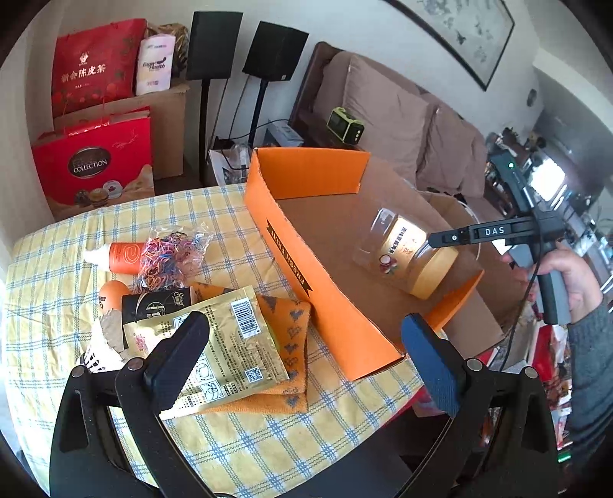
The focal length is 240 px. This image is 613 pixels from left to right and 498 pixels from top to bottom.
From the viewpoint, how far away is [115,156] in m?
0.376

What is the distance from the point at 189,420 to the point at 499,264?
66.5cm

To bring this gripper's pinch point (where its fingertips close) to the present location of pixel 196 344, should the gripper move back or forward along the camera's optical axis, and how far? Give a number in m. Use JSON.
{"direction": "back", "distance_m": 0.040}

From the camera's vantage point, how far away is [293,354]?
0.690ft

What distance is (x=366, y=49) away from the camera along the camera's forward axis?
0.829 metres

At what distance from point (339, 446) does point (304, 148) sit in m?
0.381

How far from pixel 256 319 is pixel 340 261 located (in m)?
0.177

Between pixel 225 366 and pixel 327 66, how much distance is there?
1104 millimetres

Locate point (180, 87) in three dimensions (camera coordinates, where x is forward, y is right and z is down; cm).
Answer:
(46.1, -33.0, -42.6)

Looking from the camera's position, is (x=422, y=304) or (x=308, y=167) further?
(x=308, y=167)

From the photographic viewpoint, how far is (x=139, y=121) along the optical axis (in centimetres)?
35.9

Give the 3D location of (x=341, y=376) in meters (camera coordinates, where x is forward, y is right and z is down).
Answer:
(0.224, 0.040, 0.137)

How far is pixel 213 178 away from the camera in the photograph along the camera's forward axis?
0.593 meters

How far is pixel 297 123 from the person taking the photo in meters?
0.950

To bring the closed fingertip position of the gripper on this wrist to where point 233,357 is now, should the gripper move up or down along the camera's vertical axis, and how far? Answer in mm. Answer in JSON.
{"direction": "down", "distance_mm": 53}

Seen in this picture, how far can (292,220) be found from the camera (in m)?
0.362

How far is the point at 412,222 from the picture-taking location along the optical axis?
0.933 ft

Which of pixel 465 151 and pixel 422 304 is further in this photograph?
pixel 465 151

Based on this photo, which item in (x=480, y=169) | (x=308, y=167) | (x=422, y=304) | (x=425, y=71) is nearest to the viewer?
(x=422, y=304)

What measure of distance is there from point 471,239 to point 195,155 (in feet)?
3.164

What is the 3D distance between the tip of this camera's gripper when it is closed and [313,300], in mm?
102

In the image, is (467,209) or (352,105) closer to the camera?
(467,209)

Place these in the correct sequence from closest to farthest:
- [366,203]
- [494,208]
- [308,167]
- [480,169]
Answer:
1. [308,167]
2. [366,203]
3. [480,169]
4. [494,208]

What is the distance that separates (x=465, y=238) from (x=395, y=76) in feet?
3.553

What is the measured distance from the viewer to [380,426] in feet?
0.625

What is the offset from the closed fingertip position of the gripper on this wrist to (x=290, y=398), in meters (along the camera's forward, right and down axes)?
(0.049, -0.012, 0.099)

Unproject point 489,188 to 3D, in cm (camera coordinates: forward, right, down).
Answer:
(169.8, 176.0, -55.8)
